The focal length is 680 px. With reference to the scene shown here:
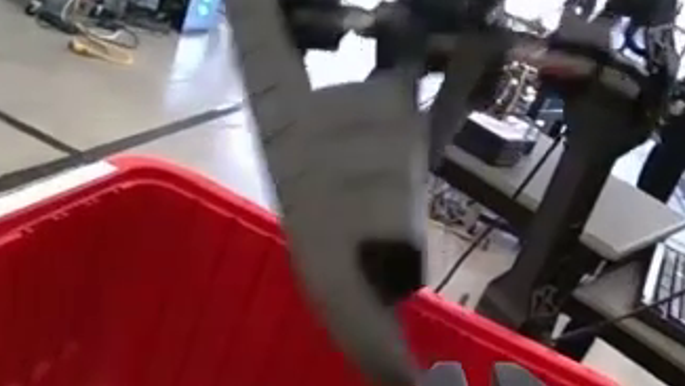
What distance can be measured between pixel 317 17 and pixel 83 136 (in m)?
2.681

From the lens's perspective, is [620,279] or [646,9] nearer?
[646,9]

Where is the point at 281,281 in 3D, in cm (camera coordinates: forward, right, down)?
(50.8, -4.4, 6.6)

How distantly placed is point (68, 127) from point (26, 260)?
2647 millimetres

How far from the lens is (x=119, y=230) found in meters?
0.500

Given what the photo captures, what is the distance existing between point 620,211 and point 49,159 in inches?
81.85

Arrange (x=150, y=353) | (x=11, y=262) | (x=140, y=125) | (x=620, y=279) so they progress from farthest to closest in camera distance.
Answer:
(x=140, y=125) → (x=620, y=279) → (x=150, y=353) → (x=11, y=262)

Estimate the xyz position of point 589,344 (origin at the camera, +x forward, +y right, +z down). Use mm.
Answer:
(1004, 381, 234)

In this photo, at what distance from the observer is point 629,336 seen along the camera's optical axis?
37.86 inches

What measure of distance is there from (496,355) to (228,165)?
9.007 feet

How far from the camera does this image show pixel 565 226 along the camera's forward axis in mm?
646

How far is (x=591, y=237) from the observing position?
3.424 feet

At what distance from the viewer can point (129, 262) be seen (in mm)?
516

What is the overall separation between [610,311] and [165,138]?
2.488m

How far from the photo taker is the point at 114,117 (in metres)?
3.149

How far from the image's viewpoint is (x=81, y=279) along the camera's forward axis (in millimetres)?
484

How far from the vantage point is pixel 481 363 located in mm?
479

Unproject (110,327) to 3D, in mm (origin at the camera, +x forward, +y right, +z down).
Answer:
(534, -176, 104)

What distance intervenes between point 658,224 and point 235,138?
246.1 cm

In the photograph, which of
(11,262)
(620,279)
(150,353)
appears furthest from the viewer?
(620,279)

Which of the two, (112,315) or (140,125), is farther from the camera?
(140,125)

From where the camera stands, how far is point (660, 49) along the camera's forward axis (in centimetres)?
55.1

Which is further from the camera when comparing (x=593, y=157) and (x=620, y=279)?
(x=620, y=279)
